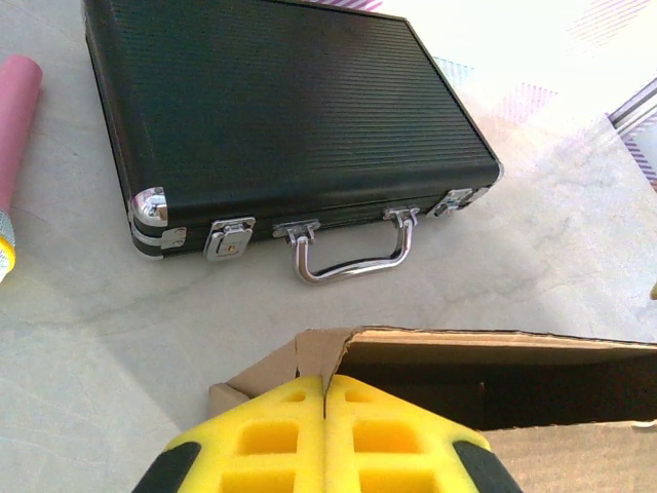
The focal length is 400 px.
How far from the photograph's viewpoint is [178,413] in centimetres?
22.1

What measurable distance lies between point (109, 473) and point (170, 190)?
145 mm

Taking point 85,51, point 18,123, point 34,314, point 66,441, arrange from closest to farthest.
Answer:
point 66,441 < point 34,314 < point 18,123 < point 85,51

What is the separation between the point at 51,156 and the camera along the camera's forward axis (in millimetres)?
265

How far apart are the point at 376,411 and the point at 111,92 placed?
24.2 cm

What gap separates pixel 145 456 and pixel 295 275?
0.466 feet

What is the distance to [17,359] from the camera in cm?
20.5

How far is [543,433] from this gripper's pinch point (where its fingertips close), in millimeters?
82

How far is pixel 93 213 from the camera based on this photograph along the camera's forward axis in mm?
257

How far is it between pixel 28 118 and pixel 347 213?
0.217m

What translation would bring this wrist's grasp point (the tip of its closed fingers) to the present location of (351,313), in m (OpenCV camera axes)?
(0.020, 0.013, 0.201)

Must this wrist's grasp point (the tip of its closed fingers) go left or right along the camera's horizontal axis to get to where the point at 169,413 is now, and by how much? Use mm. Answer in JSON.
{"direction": "left", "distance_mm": 85}

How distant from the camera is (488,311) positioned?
1.137 feet

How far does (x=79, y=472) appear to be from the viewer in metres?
0.193

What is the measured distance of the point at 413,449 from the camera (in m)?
0.067

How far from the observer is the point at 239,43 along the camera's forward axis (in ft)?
0.952

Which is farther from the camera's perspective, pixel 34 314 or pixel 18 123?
pixel 18 123

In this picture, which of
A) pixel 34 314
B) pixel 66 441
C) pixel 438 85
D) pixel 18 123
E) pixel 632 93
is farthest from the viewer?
pixel 632 93

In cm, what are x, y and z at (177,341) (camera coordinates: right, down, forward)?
(-8.7, 5.6, 23.9)

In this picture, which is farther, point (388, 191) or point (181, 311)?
point (388, 191)

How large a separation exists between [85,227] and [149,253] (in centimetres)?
5.0

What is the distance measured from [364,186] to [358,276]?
0.244 ft

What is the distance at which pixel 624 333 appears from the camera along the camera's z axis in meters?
0.405

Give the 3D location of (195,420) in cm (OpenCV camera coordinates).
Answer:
(-7.1, 9.6, 22.3)

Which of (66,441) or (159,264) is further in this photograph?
(159,264)

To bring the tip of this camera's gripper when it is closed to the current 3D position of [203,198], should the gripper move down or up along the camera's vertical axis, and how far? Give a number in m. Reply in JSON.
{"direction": "up", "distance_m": 0.062}

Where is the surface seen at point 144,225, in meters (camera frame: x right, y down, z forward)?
(-0.095, -0.012, 0.214)
